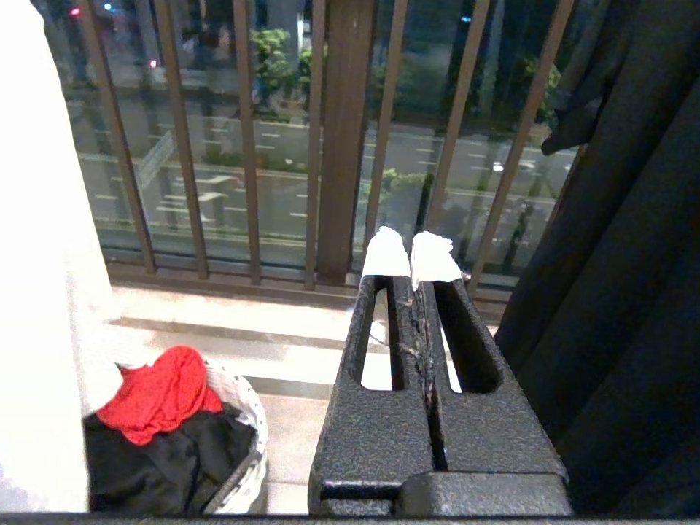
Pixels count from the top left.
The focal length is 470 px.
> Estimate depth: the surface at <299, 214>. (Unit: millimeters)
1073 mm.
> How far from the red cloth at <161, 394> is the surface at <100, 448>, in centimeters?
12.5 cm.
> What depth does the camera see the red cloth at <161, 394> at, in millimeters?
847 mm.
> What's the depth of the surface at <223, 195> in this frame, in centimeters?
106.1 cm.
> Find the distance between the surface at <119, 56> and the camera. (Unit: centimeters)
87.6 cm.
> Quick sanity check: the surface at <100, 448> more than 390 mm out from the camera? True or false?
True.
